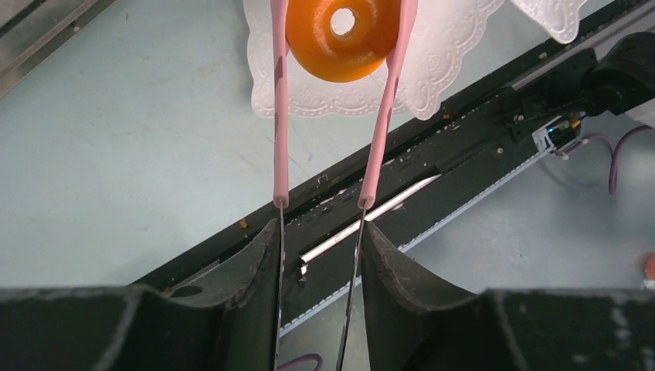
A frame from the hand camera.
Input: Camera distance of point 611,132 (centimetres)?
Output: 57.7
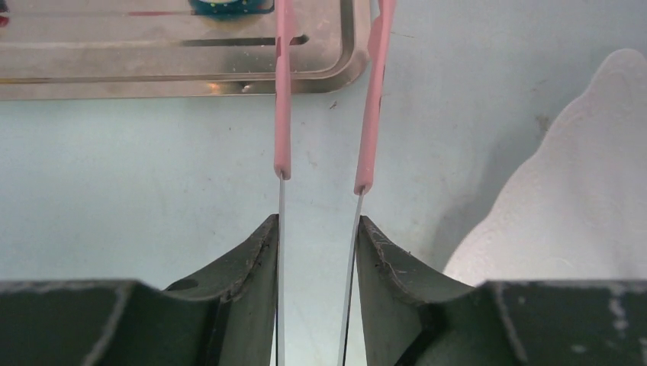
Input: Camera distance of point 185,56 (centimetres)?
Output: 23.2
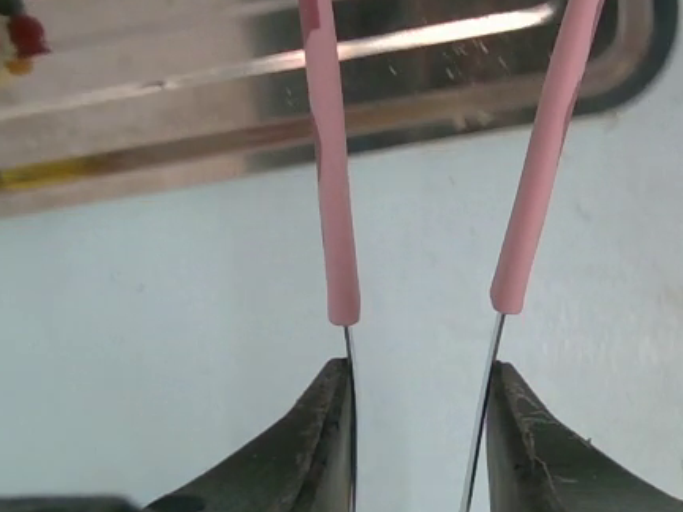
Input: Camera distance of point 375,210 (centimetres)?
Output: 31.6
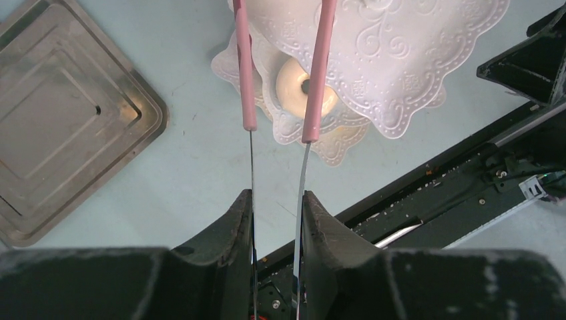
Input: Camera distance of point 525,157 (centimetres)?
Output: 47.2
